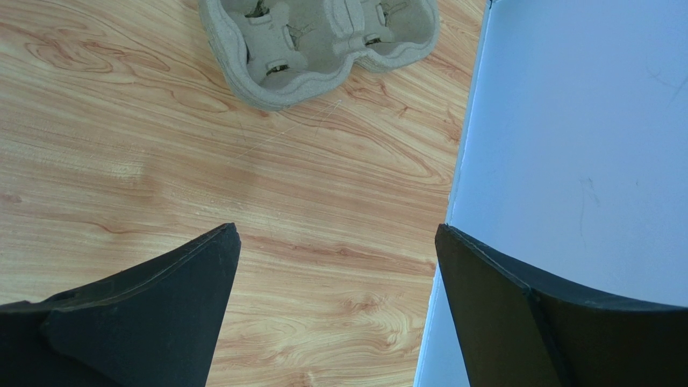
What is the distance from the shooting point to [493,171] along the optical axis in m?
0.48

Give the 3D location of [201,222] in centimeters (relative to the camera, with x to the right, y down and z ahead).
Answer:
(-11.4, 2.5, 28.5)

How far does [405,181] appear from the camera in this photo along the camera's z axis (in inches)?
15.94

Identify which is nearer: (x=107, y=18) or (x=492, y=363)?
(x=492, y=363)

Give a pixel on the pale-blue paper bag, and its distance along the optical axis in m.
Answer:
(581, 145), 0.394 m

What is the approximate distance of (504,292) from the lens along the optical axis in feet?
0.29

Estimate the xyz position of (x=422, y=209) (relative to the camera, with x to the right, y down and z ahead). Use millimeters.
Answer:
(101, 21, 423)

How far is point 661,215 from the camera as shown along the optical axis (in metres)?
0.33

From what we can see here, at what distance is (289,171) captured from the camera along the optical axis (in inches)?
12.81

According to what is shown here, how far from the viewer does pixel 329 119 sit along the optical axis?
345 millimetres

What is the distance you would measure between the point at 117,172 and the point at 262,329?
18.1 cm

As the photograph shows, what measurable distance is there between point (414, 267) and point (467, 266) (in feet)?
1.04

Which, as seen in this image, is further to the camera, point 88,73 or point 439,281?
point 439,281

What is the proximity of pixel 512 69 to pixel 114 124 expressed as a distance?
0.49 metres

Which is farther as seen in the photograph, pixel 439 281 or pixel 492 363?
pixel 439 281

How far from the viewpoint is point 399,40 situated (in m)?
0.35

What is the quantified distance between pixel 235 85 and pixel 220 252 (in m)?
0.15

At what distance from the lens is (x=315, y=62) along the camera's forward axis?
0.963ft
